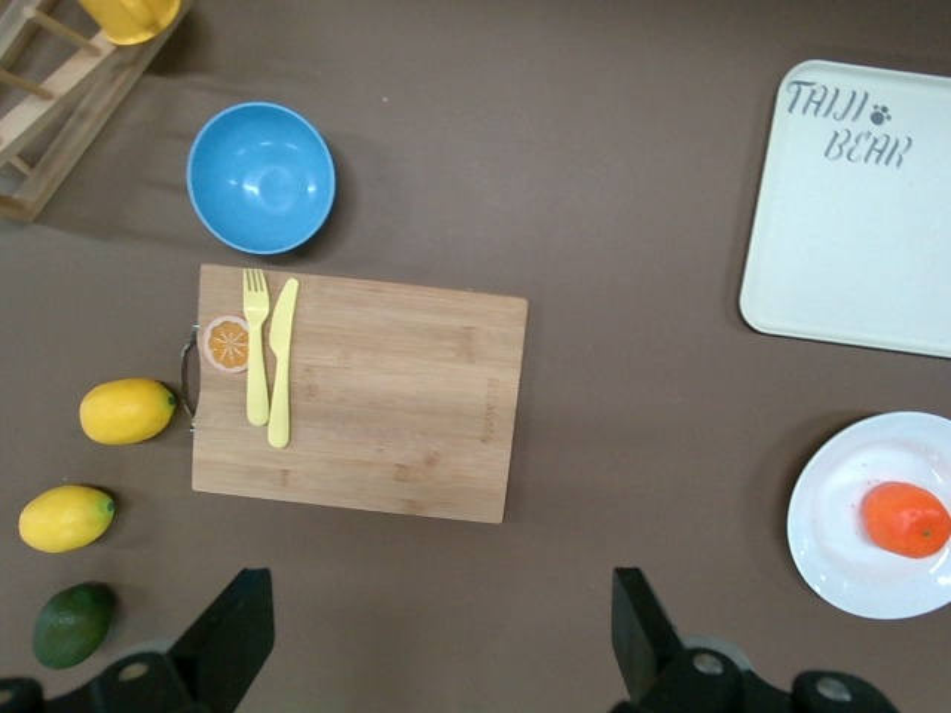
**Which is the narrower of the two in the real world, the dark green fruit near column 75, row 623 or the blue bowl near column 262, row 184?**
the dark green fruit

**Is the dark green fruit near column 75, row 623 positioned on the right or on the left of the plate near column 872, row 583, as seen in the image?**
left

**With the plate near column 872, row 583 as the goal, is the required motion of the bamboo cutting board near column 404, row 370 to the left or to the right in the image?**
right

**Getting the plate near column 872, row 583 to the blue bowl near column 262, row 184 means moving it which way on screen, right or left?**
left

**The dark green fruit near column 75, row 623 is fixed in place; which horizontal direction should the orange near column 907, row 520 be shifted to reach it?**
left

**Image question: is the plate near column 872, row 583 up or down from the bamboo cutting board near column 404, row 370?**
down

**Judging by the image, which way, down or up, should the bamboo cutting board near column 404, row 370 go to reach the blue bowl near column 262, row 184?**
up

**With respect to the bamboo cutting board near column 404, row 370, does the orange near column 907, row 520 appear down or up in the frame?**
down

